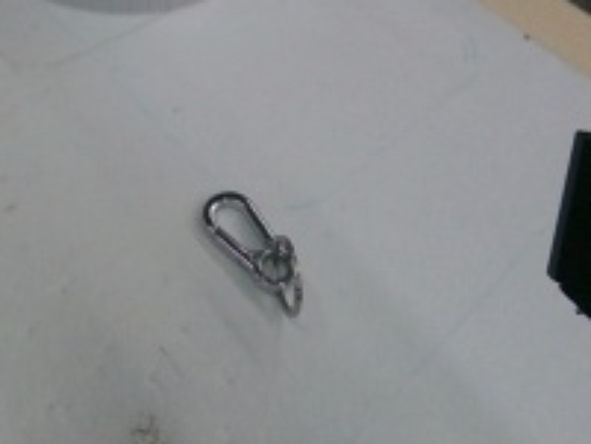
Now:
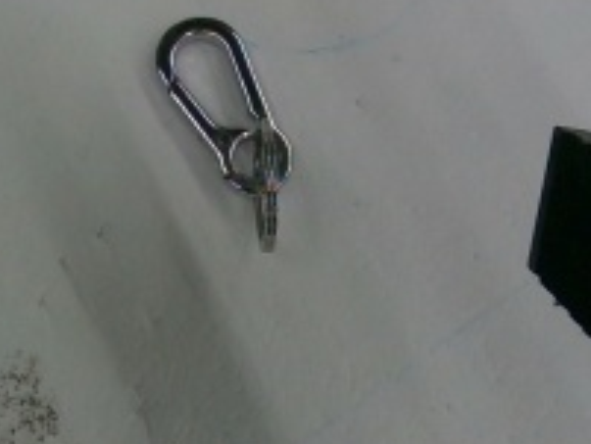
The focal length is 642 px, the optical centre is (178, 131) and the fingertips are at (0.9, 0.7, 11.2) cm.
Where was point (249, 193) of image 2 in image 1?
[275, 287]
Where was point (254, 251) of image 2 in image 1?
[284, 327]
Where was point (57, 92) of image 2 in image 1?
[142, 244]
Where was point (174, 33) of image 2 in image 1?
[211, 203]
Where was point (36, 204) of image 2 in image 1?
[139, 314]
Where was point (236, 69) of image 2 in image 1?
[252, 220]
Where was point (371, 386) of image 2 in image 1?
[378, 406]
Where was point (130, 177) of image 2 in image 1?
[197, 290]
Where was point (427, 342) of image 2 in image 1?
[405, 373]
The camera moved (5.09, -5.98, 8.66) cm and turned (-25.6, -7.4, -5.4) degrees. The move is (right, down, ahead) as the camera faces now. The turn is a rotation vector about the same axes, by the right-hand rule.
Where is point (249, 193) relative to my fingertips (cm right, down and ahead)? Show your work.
Match in image 1: (275, 287)
Lens distortion: small
With the camera's turn undone = (275, 287) rotated by (25.6, 7.4, 5.4) degrees = (360, 8)
Shift in y = 8 − 193 = -185 px
Pixels from centre = 8 − 131 = -123 px
Depth = (focal length × move down − pixels from centre × move ahead) ÷ shift = (642 × (-5.98) − (-123) × 8.66) ÷ (-185) = (-3839.16 − (-1065.18)) ÷ (-185) = -2773.98 ÷ (-185) = 15.0 cm
Right of the camera = (x − centre x) × depth ÷ focal length = (249 − 178) × 15.0 ÷ 642 = 1.7 cm
Down from the camera = (y − centre y) × depth ÷ focal length = (193 − 131) × 15.0 ÷ 642 = 1.4 cm
From the fingertips = (right, down, depth) − fingertips = (1.7, 1.4, 15.0) − (0.9, 0.7, 11.2) = (0.8, 0.7, 3.8) cm
Would the fingertips close on that exact spot? no
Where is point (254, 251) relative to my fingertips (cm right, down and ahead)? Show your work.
Match in image 1: (284, 327)
Lens distortion: small
With the camera's turn undone = (284, 327) rotated by (25.6, 7.4, 5.4) degrees = (362, 48)
Shift in y = 48 − 251 = -203 px
Pixels from centre = 48 − 131 = -83 px
Depth = (focal length × move down − pixels from centre × move ahead) ÷ shift = (642 × (-5.98) − (-83) × 8.66) ÷ (-203) = (-3839.16 − (-718.78)) ÷ (-203) = -3120.38 ÷ (-203) = 15.4 cm
Right of the camera = (x − centre x) × depth ÷ focal length = (254 − 178) × 15.4 ÷ 642 = 1.8 cm
Down from the camera = (y − centre y) × depth ÷ focal length = (251 − 131) × 15.4 ÷ 642 = 2.9 cm
From the fingertips = (right, down, depth) − fingertips = (1.8, 2.9, 15.4) − (0.9, 0.7, 11.2) = (0.9, 2.2, 4.2) cm
Would the fingertips close on that exact spot? no
